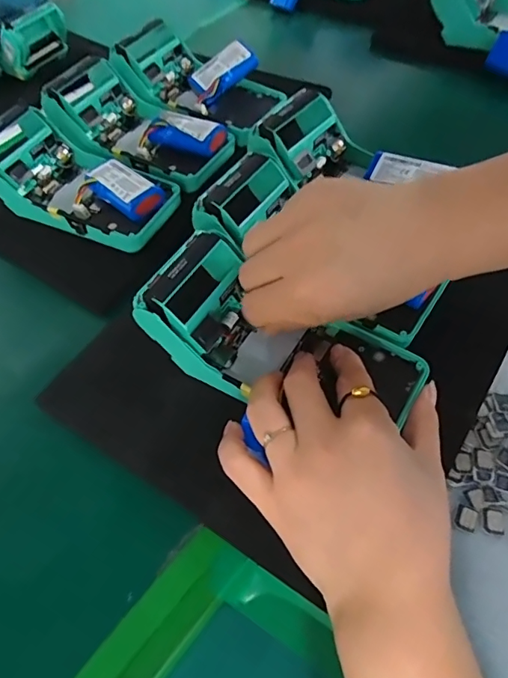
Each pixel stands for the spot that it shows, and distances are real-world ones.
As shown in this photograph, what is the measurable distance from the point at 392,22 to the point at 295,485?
0.586 m

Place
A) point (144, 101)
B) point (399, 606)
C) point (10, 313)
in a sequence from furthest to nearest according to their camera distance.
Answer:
1. point (10, 313)
2. point (144, 101)
3. point (399, 606)

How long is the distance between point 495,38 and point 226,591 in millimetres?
574

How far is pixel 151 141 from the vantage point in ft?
1.462

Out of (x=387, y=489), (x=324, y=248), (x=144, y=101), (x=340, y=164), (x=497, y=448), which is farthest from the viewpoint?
(x=144, y=101)

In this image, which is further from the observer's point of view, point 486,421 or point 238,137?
point 238,137

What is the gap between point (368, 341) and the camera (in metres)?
0.301

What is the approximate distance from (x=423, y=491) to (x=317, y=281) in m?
0.112

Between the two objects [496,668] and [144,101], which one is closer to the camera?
[496,668]

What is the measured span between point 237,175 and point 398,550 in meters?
0.249

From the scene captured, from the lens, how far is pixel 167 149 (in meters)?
0.447

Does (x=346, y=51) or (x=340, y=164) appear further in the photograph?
(x=346, y=51)

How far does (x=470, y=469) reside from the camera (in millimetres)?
285

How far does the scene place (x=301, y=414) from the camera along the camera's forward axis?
0.240 metres

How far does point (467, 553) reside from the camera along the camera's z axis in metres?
0.260

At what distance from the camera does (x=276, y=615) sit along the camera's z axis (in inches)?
10.10

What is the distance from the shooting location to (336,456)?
0.722ft

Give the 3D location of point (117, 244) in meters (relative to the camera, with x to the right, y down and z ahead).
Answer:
(-0.111, -0.076, 0.392)

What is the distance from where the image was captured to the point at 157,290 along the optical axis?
27.9 centimetres

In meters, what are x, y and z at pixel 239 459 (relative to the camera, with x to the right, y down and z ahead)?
(-0.007, 0.062, 0.243)

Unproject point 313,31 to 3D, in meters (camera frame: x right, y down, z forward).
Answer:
(0.079, -0.407, 0.645)

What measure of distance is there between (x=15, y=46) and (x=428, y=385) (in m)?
0.596
